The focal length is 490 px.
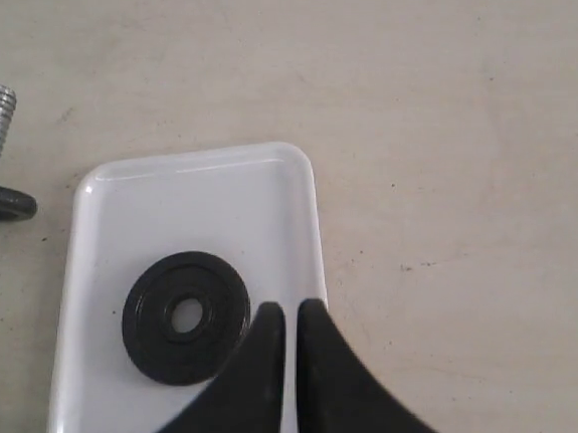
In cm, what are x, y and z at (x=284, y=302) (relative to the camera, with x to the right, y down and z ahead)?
(-0.3, 6.4, 36.6)

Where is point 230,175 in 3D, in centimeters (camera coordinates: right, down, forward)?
(-4.9, -3.5, 41.6)

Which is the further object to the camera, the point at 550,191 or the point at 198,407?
the point at 550,191

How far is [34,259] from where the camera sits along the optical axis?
40.7cm

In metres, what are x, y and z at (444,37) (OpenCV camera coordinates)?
(0.143, -0.164, 0.452)

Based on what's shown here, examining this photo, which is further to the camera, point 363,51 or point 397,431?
point 363,51

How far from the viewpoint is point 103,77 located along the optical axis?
47.9cm

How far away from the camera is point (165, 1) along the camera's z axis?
1.683ft

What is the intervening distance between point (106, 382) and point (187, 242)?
4.51 inches

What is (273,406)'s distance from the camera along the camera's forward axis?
75 millimetres

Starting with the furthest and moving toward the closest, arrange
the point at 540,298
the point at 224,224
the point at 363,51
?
the point at 363,51, the point at 224,224, the point at 540,298

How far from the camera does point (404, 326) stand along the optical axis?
1.151 feet

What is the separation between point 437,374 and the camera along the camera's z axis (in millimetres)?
335

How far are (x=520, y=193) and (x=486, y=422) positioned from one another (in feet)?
0.555

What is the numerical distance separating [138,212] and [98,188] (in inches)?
1.73

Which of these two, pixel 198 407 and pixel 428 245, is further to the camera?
pixel 428 245

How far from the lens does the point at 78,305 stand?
38.2 centimetres

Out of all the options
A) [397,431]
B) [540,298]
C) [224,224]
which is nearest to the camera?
[397,431]

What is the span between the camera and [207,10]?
50.0 centimetres

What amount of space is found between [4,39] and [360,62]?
36.7cm

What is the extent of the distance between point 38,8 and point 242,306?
408mm

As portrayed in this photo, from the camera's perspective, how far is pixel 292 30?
477mm

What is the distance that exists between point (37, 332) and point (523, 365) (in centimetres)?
34.8
